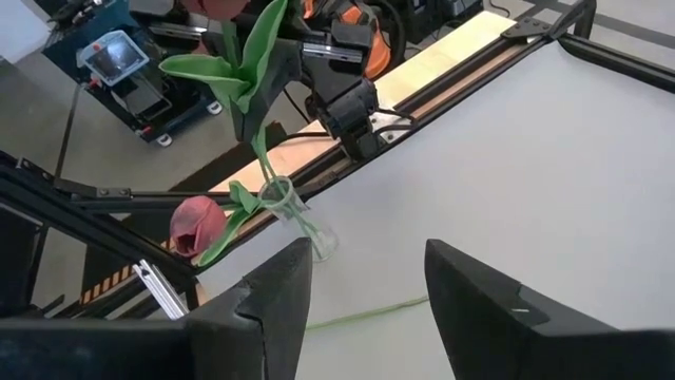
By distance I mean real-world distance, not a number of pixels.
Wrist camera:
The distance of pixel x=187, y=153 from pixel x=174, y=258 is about 78.4 inches.
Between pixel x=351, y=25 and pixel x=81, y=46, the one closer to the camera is pixel x=351, y=25.
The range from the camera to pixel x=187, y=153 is 91.3 inches.
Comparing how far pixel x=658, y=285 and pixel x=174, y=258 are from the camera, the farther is pixel x=174, y=258.
